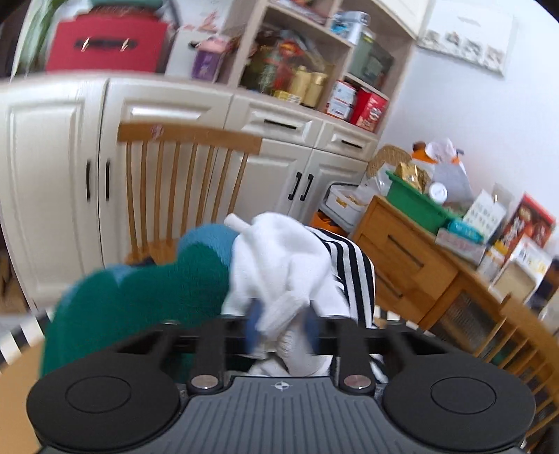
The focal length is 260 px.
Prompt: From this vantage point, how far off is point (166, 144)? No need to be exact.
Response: 27 in

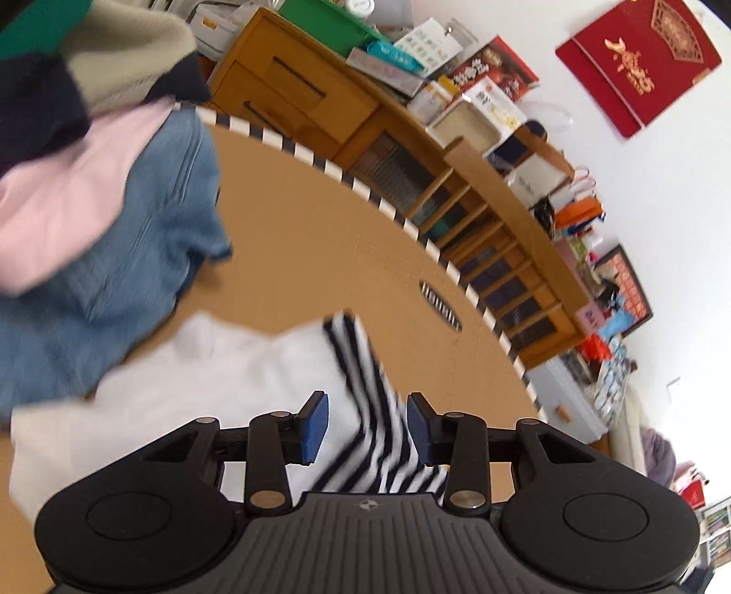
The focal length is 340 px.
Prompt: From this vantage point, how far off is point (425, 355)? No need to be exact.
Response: 13 in

